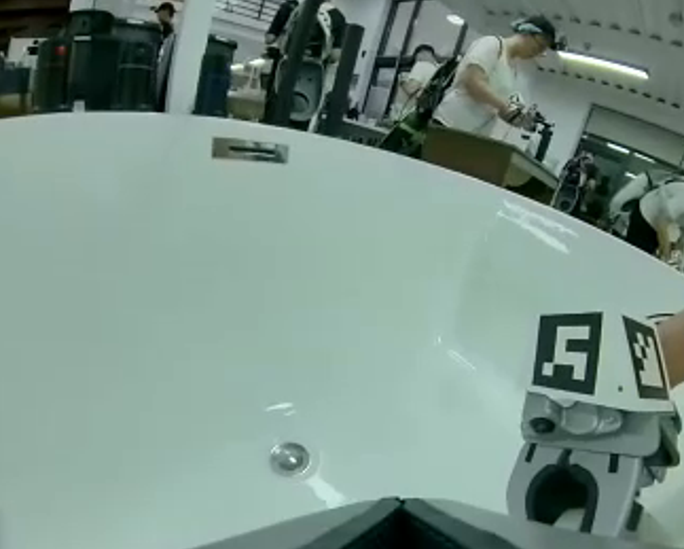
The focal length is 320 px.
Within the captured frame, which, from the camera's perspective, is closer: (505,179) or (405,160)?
(405,160)

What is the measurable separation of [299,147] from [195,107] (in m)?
0.156

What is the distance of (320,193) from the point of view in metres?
0.528

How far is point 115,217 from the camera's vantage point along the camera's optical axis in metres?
0.359

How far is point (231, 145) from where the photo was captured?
0.427m

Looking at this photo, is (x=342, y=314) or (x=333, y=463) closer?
(x=333, y=463)

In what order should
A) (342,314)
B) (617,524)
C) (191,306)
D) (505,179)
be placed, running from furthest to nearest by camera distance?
1. (505,179)
2. (342,314)
3. (191,306)
4. (617,524)

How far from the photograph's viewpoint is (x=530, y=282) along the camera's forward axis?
2.465 ft

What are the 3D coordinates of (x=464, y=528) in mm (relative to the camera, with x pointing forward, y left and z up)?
(64, -31, -68)

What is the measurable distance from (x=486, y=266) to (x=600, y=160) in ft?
18.158

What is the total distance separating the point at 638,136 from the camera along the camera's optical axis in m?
3.852

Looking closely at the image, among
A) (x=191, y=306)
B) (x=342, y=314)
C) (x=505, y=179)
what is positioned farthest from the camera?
(x=505, y=179)

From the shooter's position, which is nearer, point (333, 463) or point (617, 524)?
point (617, 524)

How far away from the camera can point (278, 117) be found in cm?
49.3

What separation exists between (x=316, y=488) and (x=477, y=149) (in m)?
1.432

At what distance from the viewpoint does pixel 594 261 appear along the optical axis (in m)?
0.647

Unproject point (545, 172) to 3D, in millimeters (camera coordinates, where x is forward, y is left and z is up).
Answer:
(1452, -1018, 571)

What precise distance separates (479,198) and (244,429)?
776mm

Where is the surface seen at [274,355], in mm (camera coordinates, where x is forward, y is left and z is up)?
(542, 120, -136)

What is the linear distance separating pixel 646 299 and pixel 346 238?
0.703m

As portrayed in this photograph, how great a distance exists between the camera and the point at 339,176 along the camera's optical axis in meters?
0.543

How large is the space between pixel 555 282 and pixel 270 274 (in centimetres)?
68.2

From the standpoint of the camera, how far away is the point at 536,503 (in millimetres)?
165
